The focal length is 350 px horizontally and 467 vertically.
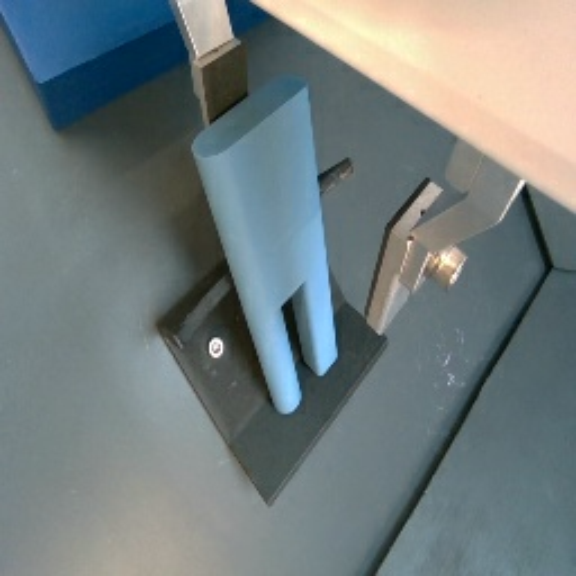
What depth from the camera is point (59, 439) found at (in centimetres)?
19.8

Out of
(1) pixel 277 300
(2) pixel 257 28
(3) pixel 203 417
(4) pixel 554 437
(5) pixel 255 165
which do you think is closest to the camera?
(5) pixel 255 165

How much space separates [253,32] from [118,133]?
112 millimetres

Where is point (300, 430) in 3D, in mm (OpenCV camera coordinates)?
(13, 70, 230)

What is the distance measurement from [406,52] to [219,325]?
0.183 m

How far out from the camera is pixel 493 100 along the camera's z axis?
0.061 m

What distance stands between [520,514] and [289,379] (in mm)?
231

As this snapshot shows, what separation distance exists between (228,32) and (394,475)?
28.4 cm

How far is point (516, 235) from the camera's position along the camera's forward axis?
384 mm

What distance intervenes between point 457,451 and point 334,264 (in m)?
0.177

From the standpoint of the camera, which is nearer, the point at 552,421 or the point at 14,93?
the point at 14,93

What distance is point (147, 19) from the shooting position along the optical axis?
0.176 m

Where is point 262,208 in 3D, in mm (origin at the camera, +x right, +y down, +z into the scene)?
(-8, -26, 152)

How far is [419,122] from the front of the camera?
32.3 cm

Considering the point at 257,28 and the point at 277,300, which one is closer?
the point at 277,300

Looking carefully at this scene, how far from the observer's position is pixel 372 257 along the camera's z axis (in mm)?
297

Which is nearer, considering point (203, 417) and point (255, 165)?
point (255, 165)

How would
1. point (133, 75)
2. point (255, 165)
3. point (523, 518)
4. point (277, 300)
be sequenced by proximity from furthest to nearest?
point (523, 518) > point (133, 75) > point (277, 300) > point (255, 165)

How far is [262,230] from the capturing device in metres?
0.157

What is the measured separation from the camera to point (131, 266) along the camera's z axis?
0.709 feet

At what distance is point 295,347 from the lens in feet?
0.838

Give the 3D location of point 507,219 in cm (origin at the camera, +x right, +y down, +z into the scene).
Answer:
(24.5, -5.6, 37.7)

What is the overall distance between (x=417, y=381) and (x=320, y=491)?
0.117 m
